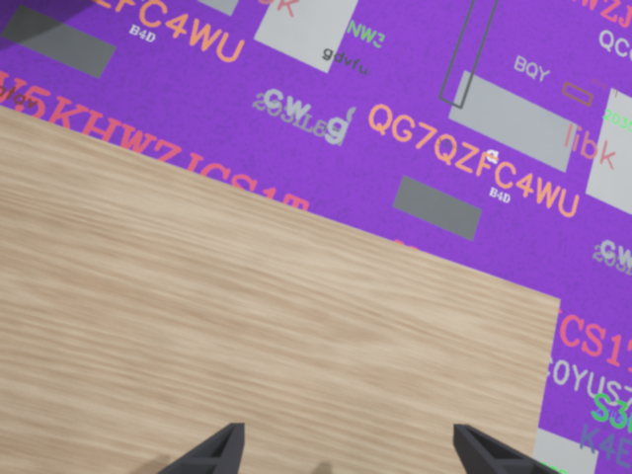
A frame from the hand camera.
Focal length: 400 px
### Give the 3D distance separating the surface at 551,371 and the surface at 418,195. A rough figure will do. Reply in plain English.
Measured in 3D, the distance from the surface at 551,371 to the surface at 418,195 is 92 mm.

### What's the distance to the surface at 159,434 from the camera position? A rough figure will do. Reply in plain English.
The surface at 159,434 sits 138 mm from the camera.

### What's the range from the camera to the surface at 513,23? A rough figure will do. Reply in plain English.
The camera sees the surface at 513,23 at a depth of 192 mm.

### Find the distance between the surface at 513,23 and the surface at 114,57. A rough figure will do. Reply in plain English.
The surface at 513,23 and the surface at 114,57 are 178 mm apart.

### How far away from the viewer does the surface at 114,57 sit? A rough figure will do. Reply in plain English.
Relative to the camera, the surface at 114,57 sits at a depth of 156 mm.

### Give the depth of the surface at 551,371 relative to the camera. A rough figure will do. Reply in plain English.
The z-distance from the camera to the surface at 551,371 is 168 mm.

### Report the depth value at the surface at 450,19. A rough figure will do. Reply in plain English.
The surface at 450,19 is at a depth of 186 mm.

